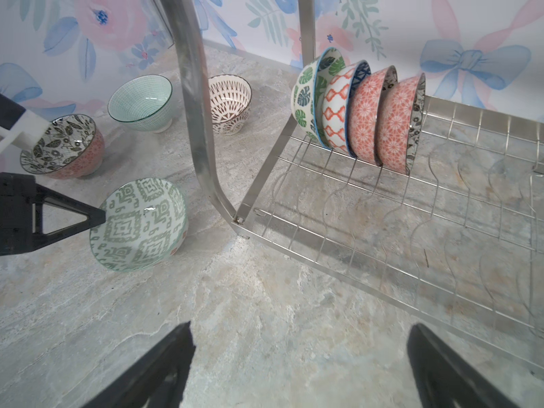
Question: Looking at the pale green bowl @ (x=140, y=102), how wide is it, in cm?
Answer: 12.3 centimetres

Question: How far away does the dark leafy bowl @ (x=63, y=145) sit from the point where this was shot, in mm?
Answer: 414 millimetres

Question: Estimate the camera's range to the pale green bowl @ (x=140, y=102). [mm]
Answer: 445 millimetres

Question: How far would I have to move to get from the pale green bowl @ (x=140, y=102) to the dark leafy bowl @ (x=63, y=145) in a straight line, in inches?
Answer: 5.9 inches

